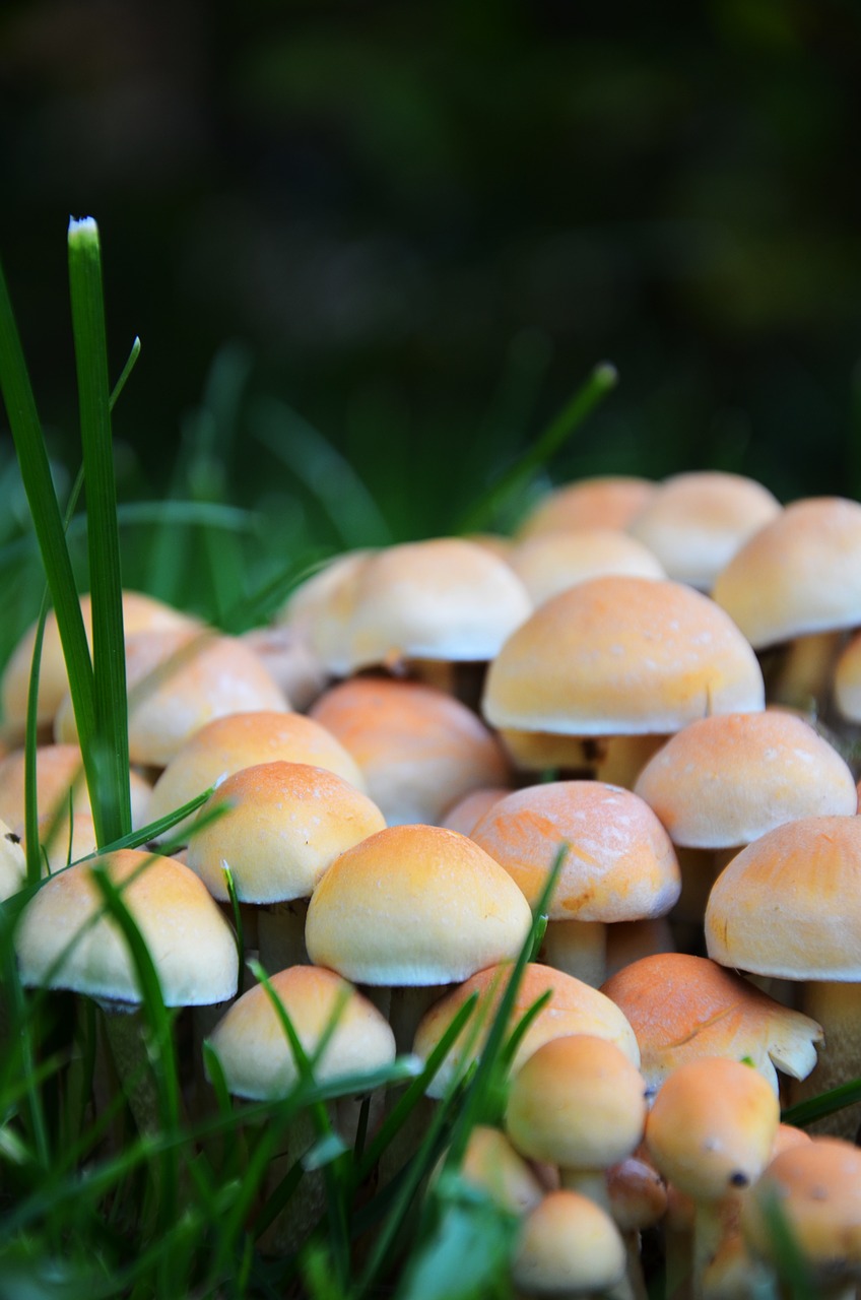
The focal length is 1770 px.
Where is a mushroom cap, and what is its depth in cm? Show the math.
Pixel: (623, 663)
Endpoints: (488, 673), (753, 653)
Size in pixels = √((753 − 488)² + (673 − 653)²) = 266 px
Real size ≈ 3.8 cm
Distance = focal length × real size ÷ size in pixels = 1770 × 3.8 ÷ 266 = 25.3 cm
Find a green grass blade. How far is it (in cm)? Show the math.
Pixel: (101, 534)
Endpoints: (84, 222), (116, 836)
Size in pixels = √((116 − 84)² + (836 − 222)²) = 615 px
Real size ≈ 7.4 cm
Distance = focal length × real size ÷ size in pixels = 1770 × 7.4 ÷ 615 = 21.3 cm
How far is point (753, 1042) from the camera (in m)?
0.213
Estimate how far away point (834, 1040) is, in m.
0.223
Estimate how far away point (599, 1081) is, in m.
0.190
